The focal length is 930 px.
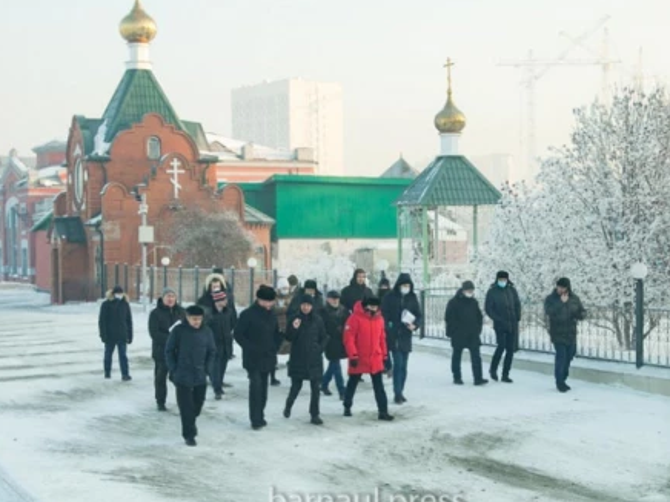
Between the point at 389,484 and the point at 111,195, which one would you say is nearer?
the point at 389,484

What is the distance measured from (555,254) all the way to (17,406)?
11.9 metres

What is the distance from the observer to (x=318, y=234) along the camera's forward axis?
53712 millimetres

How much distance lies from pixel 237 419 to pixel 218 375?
1630mm

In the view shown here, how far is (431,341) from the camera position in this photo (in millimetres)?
19845

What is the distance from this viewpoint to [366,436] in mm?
11120

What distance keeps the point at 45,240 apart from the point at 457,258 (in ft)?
76.6

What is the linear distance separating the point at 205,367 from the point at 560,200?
1230cm

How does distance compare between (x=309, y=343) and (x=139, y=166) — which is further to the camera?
(x=139, y=166)

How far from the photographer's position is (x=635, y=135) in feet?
62.3

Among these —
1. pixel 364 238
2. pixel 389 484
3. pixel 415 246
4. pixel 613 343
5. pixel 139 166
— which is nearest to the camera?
pixel 389 484

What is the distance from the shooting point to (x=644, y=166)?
61.3 feet

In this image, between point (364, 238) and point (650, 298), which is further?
point (364, 238)

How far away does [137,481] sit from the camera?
9.14 metres

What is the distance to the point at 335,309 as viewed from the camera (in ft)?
44.8

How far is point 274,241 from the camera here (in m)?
52.8

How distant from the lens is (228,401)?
13633 millimetres

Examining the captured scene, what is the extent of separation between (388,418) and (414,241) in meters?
22.0

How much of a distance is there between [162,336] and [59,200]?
33.0 metres

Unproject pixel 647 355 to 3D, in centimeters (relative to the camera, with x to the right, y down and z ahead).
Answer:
(500, 167, 1472)

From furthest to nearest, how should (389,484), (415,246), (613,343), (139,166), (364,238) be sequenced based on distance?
1. (364,238)
2. (139,166)
3. (415,246)
4. (613,343)
5. (389,484)

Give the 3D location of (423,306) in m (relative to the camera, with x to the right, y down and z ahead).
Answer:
(1.95, 1.22, 20.46)

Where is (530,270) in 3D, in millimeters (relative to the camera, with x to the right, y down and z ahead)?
(4589, 468, 21643)
